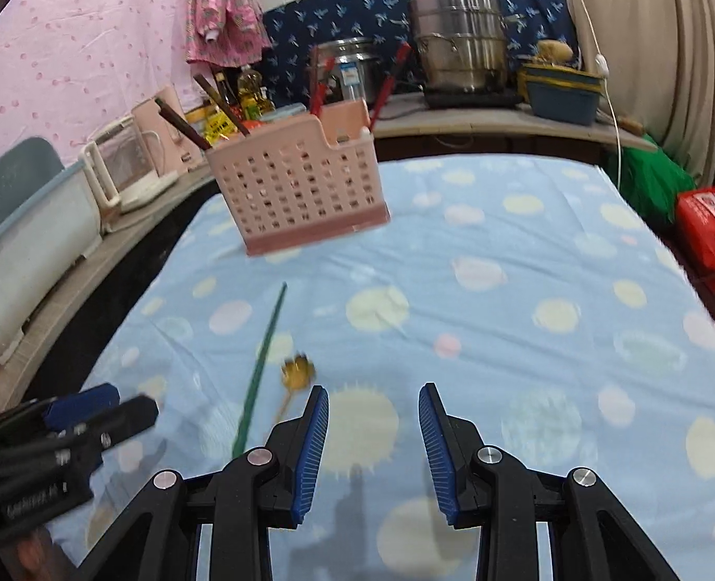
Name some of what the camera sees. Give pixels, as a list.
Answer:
- silver pot [460,39]

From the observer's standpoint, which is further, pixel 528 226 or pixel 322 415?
pixel 528 226

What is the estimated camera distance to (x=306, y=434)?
0.09 meters

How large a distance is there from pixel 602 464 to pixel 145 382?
381mm

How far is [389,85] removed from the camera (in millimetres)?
275

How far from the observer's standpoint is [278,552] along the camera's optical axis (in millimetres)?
133

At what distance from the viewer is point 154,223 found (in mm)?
504

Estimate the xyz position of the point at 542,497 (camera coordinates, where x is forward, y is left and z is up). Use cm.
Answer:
(5.9, -4.6, -5.1)

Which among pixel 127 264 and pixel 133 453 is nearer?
pixel 133 453

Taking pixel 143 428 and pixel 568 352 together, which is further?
pixel 568 352

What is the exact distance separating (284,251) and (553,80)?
71.6cm

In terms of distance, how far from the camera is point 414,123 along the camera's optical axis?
0.67 m

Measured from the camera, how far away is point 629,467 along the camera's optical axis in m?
0.12

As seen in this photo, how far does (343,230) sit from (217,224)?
275 mm

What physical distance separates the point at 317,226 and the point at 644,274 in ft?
1.19

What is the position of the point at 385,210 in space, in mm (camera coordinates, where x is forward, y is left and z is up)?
(376, -33, 96)

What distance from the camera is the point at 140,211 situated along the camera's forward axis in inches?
22.60

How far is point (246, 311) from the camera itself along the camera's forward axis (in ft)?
1.01
